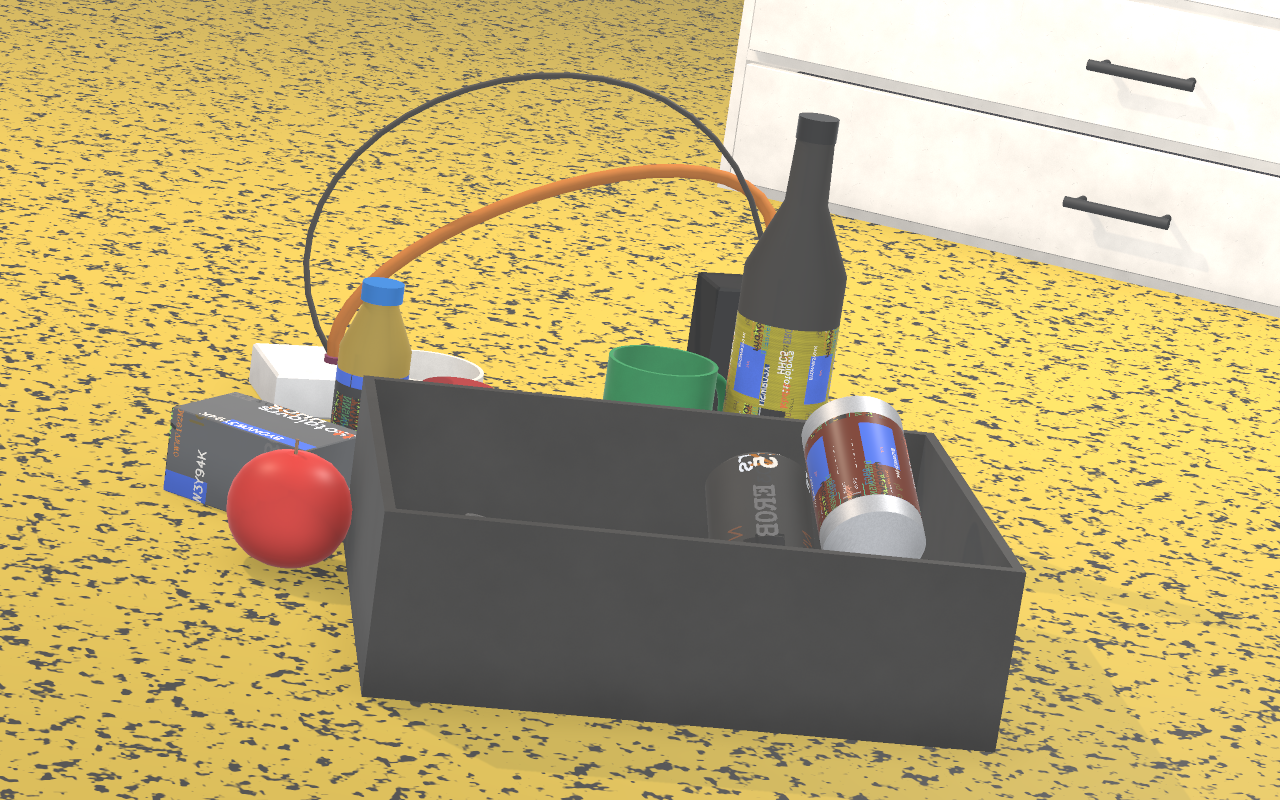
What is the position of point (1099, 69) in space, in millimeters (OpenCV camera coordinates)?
(451, -324, 3576)

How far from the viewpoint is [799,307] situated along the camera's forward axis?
8.676 feet

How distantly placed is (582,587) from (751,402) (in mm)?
470

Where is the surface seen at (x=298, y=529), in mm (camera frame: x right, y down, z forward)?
(-225, 85, 2406)

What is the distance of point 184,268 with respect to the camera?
3186 mm

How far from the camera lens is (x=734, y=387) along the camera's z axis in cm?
268.0

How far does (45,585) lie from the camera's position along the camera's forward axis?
2346 millimetres

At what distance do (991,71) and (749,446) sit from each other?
1.225 m

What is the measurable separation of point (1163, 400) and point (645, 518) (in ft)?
2.710

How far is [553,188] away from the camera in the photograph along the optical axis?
2892 mm

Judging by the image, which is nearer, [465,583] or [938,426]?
[465,583]

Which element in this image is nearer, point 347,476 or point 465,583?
point 465,583

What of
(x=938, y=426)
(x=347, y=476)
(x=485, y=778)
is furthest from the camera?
(x=938, y=426)

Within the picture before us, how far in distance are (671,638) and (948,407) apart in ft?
2.918

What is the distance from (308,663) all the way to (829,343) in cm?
56.2

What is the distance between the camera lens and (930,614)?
2.259 meters

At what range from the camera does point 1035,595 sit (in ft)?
8.581

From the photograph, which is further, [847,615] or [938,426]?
[938,426]

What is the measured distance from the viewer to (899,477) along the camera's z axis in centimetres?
232.7

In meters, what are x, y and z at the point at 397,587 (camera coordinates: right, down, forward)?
(-0.147, 0.114, 2.214)

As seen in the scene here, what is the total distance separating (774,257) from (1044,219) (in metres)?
1.069

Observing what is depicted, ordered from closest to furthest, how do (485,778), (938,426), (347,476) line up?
(485,778)
(347,476)
(938,426)

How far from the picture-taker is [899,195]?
3.728 meters
